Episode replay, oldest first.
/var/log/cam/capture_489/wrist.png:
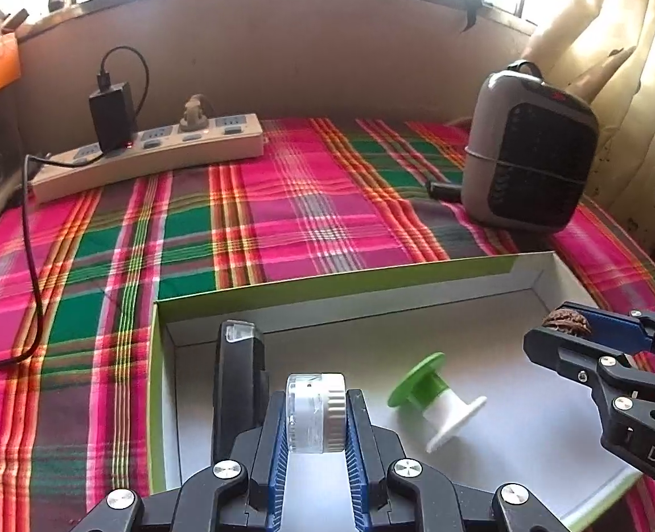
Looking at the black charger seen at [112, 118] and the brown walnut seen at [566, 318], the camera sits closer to the brown walnut.
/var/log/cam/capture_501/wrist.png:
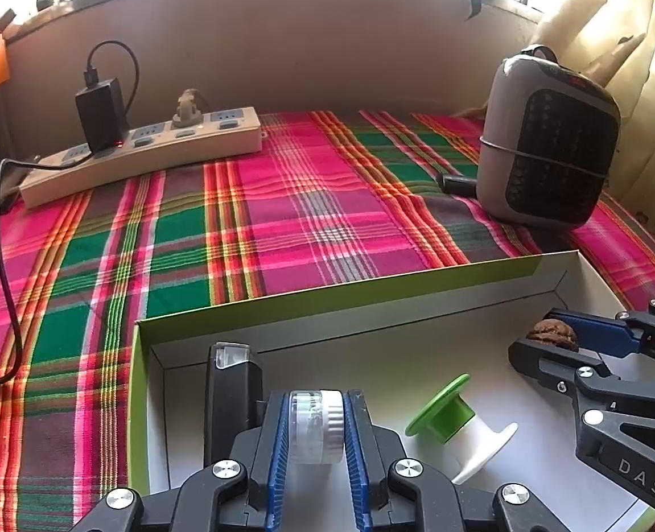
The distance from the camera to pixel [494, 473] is 12 cm.
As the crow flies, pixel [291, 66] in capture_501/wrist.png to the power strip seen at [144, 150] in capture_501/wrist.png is 25 cm.
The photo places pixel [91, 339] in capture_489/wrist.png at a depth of 17 cm.
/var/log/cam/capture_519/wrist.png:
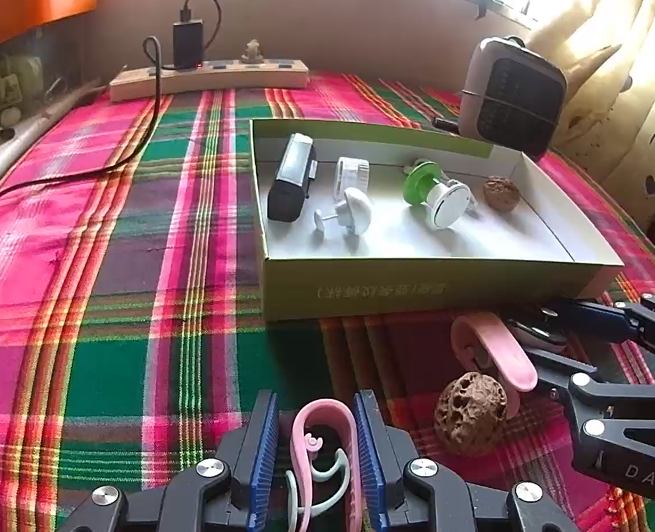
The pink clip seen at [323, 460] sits 11 cm from the camera.
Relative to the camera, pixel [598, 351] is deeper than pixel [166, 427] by 6 cm.
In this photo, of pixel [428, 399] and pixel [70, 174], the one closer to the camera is pixel [428, 399].
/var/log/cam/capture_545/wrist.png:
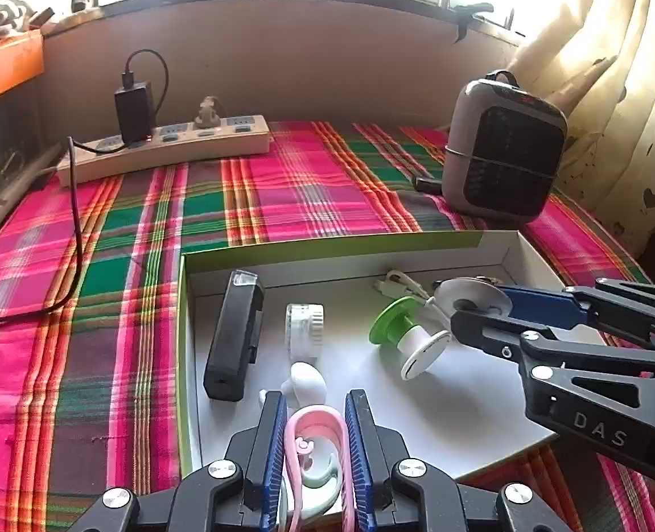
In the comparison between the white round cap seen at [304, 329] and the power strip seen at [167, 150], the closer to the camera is the white round cap.
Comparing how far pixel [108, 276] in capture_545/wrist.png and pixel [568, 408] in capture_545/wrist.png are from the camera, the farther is pixel [108, 276] in capture_545/wrist.png.
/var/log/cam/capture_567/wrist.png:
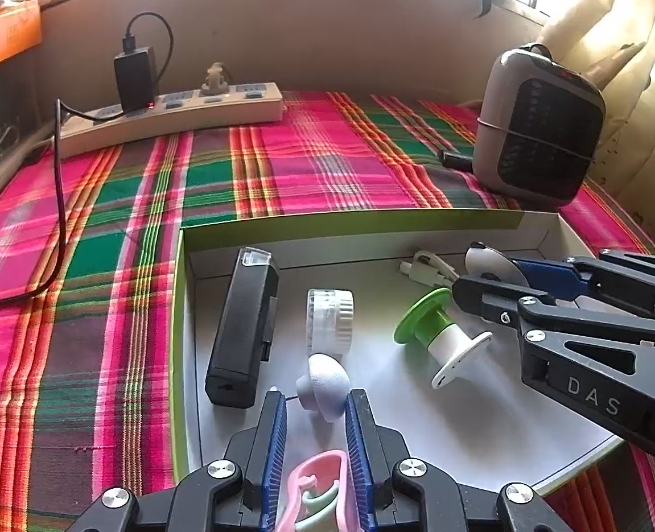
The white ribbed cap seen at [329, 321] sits 14 cm from the camera.
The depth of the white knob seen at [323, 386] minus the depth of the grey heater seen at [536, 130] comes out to -12 cm.
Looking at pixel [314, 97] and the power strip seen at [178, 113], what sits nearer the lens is the power strip seen at [178, 113].
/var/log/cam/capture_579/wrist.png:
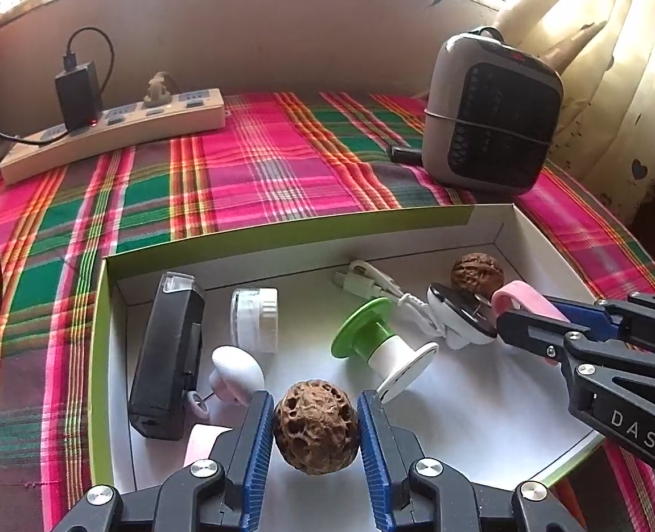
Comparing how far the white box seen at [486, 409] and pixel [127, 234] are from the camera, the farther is pixel [127, 234].
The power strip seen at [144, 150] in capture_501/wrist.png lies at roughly 28 cm from the camera.
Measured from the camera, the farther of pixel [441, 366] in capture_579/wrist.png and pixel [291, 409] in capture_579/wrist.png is pixel [441, 366] in capture_579/wrist.png.
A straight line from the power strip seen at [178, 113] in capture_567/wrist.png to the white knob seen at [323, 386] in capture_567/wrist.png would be 31 cm long.
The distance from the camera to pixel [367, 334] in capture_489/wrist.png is 18 cm.
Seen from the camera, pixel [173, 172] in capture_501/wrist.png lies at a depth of 29 cm.
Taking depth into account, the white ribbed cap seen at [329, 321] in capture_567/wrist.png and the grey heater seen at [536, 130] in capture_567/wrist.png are 24 cm apart.
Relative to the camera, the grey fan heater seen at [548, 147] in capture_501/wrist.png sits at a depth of 20 cm.
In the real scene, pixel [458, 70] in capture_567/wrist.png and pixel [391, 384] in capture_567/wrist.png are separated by 54 cm, point to point.
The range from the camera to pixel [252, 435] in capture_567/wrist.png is 9 cm.
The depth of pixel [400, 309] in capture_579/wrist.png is 18 cm.
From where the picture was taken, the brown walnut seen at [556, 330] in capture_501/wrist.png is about 15 cm away.
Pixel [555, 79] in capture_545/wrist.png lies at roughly 45 cm from the camera.
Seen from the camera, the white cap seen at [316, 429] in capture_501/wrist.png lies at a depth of 10 cm.
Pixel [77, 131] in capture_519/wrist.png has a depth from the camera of 28 cm.
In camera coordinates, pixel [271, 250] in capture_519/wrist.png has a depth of 18 cm.
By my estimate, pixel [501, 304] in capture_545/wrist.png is 16 cm from the camera.
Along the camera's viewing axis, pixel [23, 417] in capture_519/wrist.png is 9 cm out.
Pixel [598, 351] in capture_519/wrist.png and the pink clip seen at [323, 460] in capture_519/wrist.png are 19 cm apart.
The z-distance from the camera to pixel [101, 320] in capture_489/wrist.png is 18 cm.
